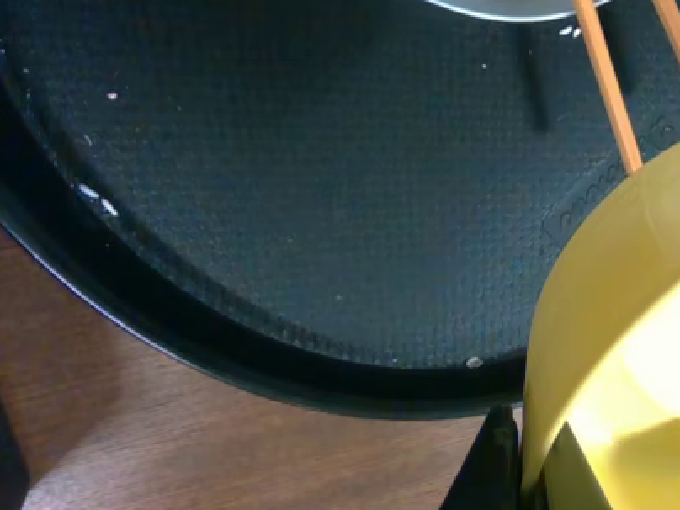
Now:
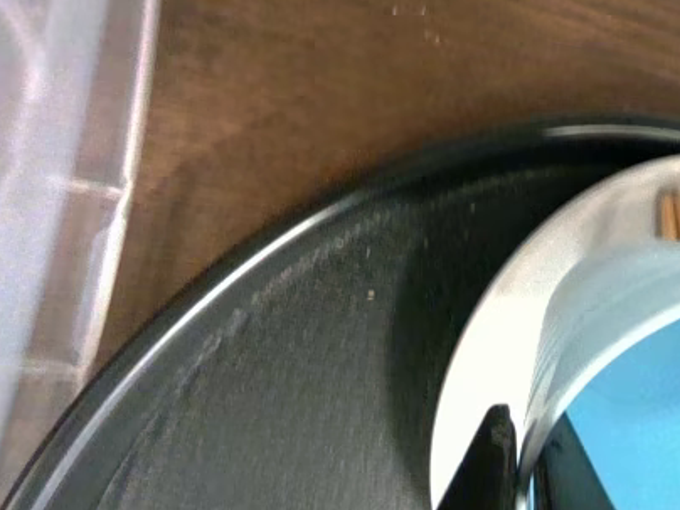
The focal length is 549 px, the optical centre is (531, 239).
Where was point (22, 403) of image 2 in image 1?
out of view
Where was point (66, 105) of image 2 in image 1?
out of view
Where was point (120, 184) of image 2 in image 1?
out of view
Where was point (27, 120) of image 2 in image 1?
out of view
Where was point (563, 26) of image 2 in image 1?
out of view
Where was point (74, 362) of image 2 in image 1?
out of view
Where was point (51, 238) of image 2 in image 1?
out of view
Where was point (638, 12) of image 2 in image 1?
out of view
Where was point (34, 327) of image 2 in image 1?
out of view
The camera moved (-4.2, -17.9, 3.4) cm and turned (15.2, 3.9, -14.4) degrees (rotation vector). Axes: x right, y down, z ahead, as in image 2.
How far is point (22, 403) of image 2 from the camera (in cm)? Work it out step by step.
Same point in image 1: out of view, so can't triangulate
Depth by eye: about 13.5 cm
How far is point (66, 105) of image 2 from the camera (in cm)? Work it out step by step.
Same point in image 1: out of view, so can't triangulate
Depth by eye: about 13.3 cm
